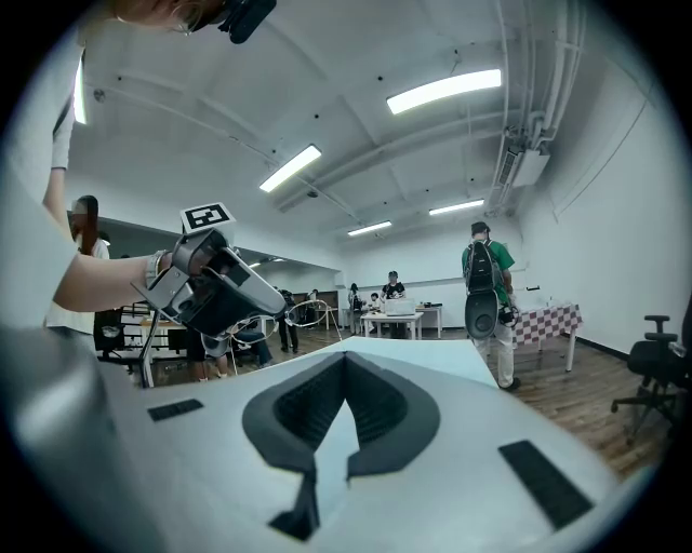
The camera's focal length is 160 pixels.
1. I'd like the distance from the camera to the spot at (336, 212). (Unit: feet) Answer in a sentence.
The depth is 14.4ft.
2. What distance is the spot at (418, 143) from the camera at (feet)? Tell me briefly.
About 7.0ft from the camera.
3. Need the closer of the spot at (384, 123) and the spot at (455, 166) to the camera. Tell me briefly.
The spot at (384, 123), by the look of it.
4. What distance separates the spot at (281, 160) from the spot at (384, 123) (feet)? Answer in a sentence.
My estimate is 6.5ft.
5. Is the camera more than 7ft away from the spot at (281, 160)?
yes
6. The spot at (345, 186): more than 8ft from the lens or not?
yes
